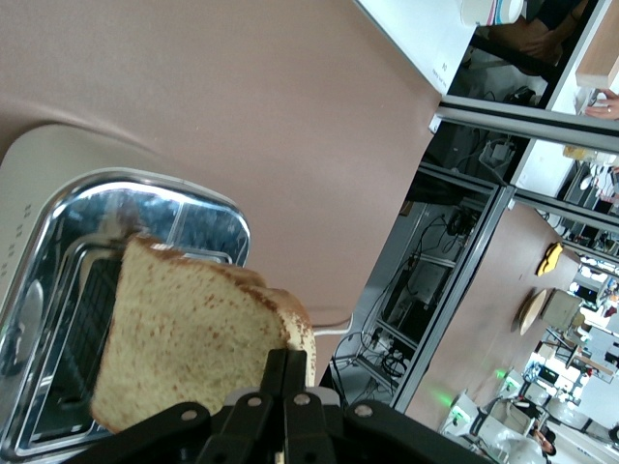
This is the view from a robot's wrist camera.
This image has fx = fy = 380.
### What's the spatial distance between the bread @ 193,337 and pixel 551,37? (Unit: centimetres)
187 centimetres

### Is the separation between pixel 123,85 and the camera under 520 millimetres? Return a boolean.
true

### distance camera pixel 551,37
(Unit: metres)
1.49 metres

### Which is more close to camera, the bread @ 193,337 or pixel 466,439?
the bread @ 193,337

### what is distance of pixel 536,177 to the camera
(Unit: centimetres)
137 centimetres

